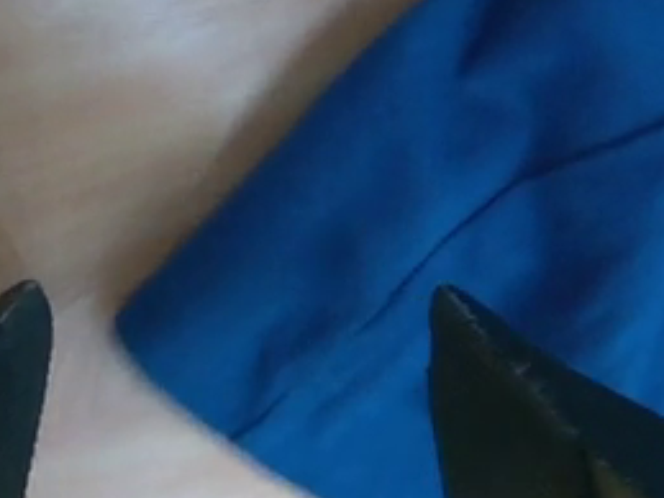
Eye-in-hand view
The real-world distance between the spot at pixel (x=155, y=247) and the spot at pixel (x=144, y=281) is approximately 6mm.
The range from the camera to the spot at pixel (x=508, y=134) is 172mm.
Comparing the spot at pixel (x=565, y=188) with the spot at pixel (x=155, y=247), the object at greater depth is the spot at pixel (x=565, y=188).
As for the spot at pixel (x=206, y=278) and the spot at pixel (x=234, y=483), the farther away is the spot at pixel (x=234, y=483).
